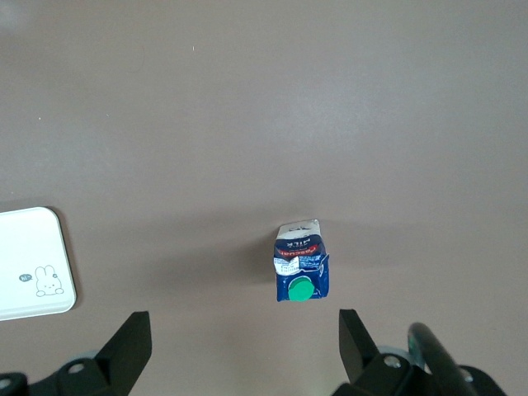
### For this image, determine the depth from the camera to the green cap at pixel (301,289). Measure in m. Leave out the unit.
0.409

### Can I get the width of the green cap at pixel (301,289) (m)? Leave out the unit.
0.032

